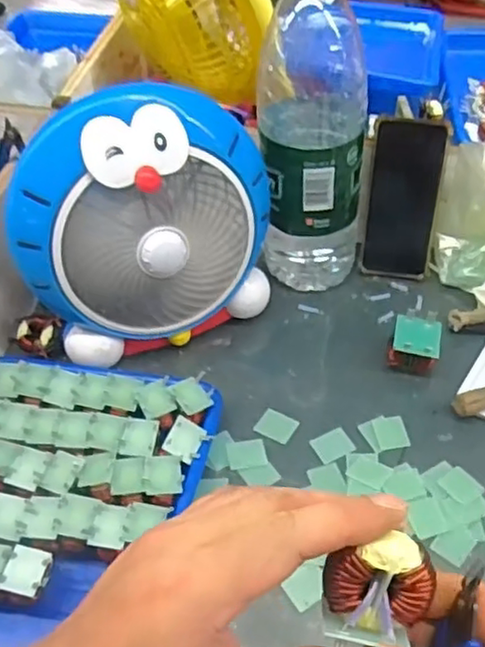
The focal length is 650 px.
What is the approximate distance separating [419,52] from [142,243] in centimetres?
75.4

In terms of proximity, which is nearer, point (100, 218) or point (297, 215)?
point (100, 218)

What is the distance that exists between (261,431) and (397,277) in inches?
10.47

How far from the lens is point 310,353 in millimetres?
698

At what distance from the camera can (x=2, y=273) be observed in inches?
27.57

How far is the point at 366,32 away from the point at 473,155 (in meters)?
0.599

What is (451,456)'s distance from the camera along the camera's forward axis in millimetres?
592

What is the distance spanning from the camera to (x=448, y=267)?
2.443ft

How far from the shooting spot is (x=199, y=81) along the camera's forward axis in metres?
0.883

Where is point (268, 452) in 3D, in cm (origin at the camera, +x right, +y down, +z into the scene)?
(2.5, 12.2, 60.9)

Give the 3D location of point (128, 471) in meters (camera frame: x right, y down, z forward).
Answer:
(-0.096, 0.126, 0.550)

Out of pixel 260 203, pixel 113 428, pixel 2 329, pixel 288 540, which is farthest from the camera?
pixel 2 329

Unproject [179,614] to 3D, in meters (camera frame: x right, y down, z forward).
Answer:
(-0.022, 0.099, 0.214)

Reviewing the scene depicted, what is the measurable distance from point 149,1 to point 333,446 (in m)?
0.572

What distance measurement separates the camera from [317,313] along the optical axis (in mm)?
735

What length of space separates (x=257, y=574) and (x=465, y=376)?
0.487 m

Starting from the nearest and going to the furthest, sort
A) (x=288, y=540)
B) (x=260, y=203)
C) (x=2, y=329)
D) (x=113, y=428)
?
1. (x=288, y=540)
2. (x=113, y=428)
3. (x=260, y=203)
4. (x=2, y=329)

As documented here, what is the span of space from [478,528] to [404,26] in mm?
948

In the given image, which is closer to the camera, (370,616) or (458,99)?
(370,616)

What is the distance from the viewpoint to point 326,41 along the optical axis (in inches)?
23.70

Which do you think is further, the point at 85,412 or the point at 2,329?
the point at 2,329

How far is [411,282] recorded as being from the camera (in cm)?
76.1

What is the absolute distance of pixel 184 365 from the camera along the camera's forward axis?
69.3 centimetres
